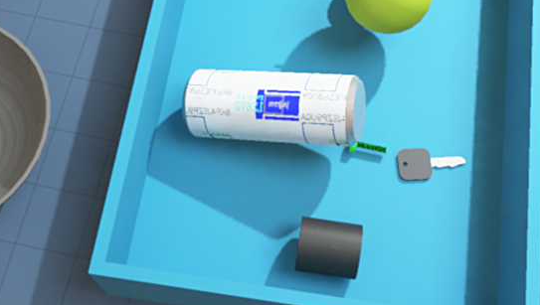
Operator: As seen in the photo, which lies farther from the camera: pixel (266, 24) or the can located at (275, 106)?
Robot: pixel (266, 24)
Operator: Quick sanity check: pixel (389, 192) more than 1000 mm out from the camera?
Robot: no
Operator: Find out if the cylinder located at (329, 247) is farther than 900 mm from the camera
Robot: no
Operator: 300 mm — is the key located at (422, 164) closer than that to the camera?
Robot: no
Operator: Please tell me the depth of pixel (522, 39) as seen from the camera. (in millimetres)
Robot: ~631 mm
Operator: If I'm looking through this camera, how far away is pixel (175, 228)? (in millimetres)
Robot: ~621 mm
